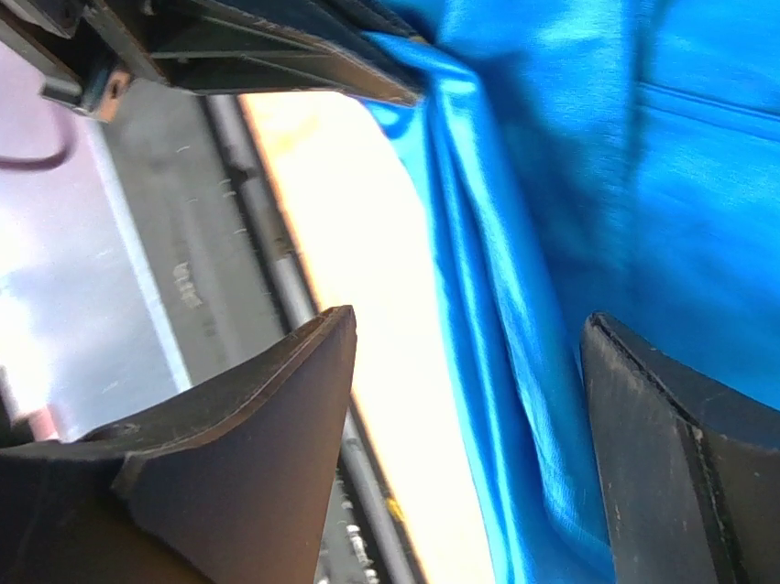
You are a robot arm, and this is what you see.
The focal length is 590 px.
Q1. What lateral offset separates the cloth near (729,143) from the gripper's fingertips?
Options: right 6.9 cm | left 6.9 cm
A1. right 6.9 cm

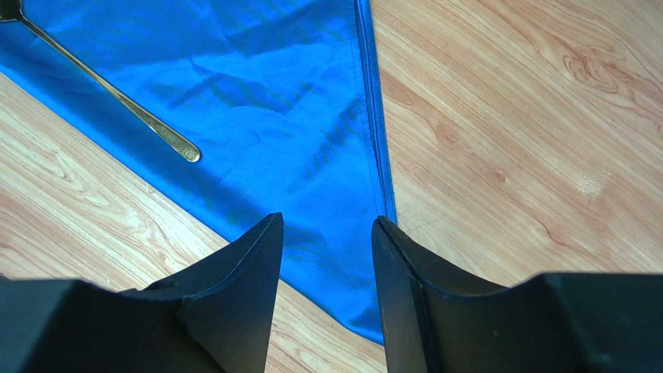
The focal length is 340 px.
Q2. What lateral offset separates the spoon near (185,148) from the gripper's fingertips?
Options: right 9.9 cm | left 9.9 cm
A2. left 9.9 cm

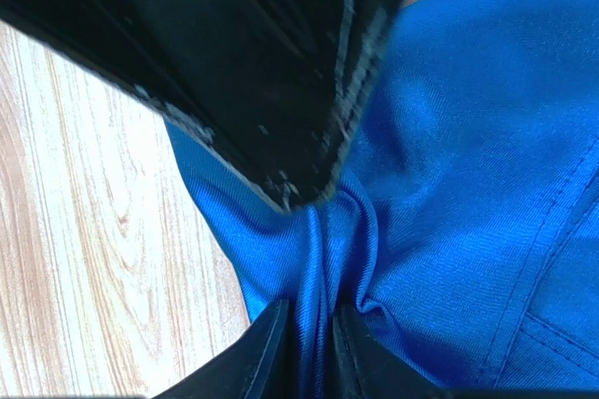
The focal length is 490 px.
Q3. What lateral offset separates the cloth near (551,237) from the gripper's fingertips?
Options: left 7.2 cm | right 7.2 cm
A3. right 7.2 cm

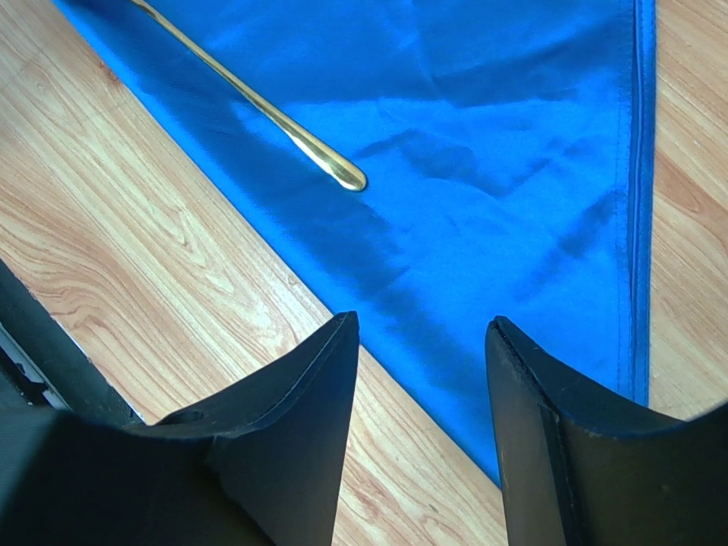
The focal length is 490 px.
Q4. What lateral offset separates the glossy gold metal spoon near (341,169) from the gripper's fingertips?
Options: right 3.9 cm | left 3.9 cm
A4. left 3.9 cm

